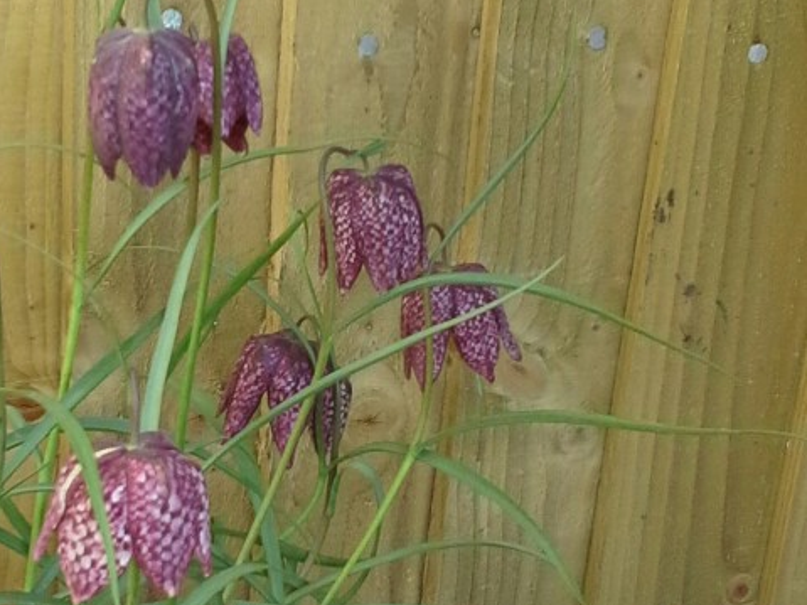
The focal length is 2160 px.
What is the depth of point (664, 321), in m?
0.864
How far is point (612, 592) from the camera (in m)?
0.918
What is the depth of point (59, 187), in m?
0.779
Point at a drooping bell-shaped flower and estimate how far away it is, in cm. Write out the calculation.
Pixel: (133, 518)
Opposite edges: (36, 555), (206, 487)
Size in the image = sqrt((206 - 36)^2 + (555 - 487)^2) = 183 px
Physical size: about 4.4 cm
Distance from the camera = focal length * physical size / size in the image = 2160 * 4.4 / 183 = 51.9 cm
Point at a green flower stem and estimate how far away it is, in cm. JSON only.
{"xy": [0, 412], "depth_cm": 59.0}
